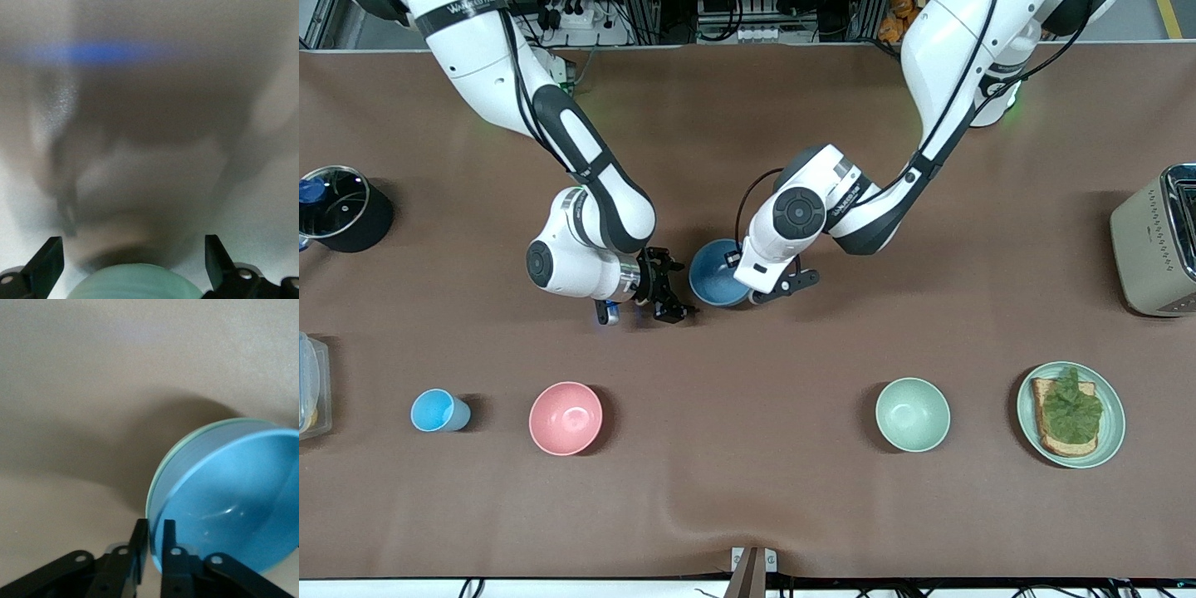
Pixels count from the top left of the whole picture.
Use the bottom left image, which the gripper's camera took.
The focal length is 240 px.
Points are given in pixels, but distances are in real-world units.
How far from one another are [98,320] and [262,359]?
0.406 ft

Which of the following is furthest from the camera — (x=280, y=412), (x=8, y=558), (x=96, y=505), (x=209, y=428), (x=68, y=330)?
(x=8, y=558)

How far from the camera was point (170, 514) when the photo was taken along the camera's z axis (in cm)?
18.9

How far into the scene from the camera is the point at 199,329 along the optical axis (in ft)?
0.562

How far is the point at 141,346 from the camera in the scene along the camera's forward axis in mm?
177

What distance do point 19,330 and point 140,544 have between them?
0.536 feet

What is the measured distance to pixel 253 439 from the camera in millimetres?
171

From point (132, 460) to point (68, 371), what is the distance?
0.285ft

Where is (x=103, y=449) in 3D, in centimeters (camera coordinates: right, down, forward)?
(-3.9, 0.1, 21.2)

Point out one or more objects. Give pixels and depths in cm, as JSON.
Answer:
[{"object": "blue bowl", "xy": [250, 498], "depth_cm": 19.6}]

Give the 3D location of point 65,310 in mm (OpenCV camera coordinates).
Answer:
(-56, -93, 169)

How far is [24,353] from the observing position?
0.181m

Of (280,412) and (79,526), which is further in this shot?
(79,526)

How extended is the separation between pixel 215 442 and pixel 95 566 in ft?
0.287

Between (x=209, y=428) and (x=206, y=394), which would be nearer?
(x=209, y=428)

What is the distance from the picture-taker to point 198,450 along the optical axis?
13.5 cm

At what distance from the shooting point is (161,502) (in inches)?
5.19

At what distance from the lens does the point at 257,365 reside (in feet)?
0.592
